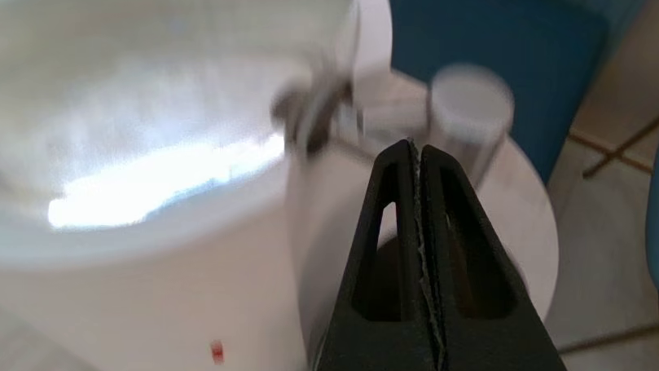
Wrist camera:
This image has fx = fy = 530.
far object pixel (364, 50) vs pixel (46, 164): pixel (364, 50)
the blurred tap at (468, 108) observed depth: 14cm
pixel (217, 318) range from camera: 22cm
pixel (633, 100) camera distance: 122cm
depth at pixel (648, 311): 117cm
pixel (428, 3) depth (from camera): 105cm
